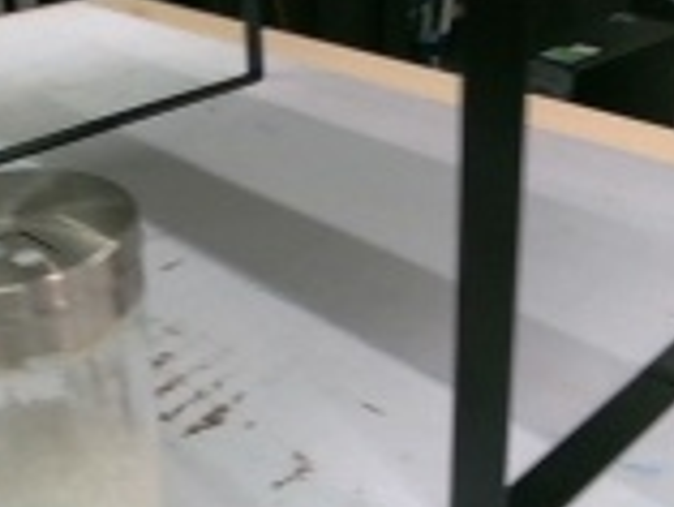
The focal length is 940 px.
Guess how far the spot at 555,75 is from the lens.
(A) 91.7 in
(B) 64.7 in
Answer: B
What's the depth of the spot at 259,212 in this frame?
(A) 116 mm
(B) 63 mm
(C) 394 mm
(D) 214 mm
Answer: C
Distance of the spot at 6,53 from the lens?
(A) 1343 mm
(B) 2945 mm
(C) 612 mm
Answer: C
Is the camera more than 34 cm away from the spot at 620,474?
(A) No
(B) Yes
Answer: A
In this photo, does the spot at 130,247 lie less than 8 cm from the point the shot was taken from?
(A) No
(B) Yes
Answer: A
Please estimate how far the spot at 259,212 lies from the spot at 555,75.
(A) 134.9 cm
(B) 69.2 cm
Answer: A
